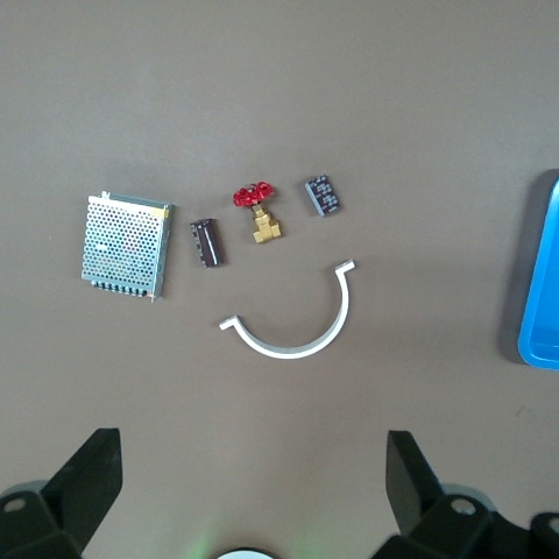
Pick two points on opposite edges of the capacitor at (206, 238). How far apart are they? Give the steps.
Real size ≈ 6.4 cm
Endpoints: (201, 219), (214, 266)
Size in the image = √((214 − 201)² + (266 − 219)²) = 49 px
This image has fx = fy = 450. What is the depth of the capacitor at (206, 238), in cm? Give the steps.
Distance = focal length × real size / size in the image = 450 × 6.4 / 49 = 58.8 cm
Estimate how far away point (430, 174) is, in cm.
58.6
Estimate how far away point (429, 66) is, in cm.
56.1
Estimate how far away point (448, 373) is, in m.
0.636
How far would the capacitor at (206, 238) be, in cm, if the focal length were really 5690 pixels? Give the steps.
Distance = focal length × real size / size in the image = 5690 × 6.4 / 49 = 743.2 cm
